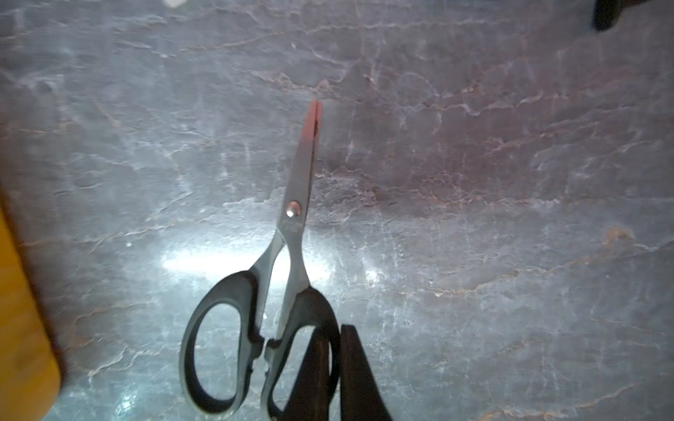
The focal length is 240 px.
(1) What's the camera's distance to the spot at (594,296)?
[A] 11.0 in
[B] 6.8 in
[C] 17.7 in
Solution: [B]
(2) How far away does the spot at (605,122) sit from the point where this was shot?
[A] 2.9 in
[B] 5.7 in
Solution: [B]
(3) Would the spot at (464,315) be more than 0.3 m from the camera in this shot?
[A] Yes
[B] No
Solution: [B]
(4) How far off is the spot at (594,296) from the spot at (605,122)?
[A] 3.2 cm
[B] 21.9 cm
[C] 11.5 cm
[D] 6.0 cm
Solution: [C]
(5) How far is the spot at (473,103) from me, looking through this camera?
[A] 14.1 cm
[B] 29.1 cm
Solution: [A]
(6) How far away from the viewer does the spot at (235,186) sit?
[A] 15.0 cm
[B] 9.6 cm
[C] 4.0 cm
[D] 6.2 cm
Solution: [A]
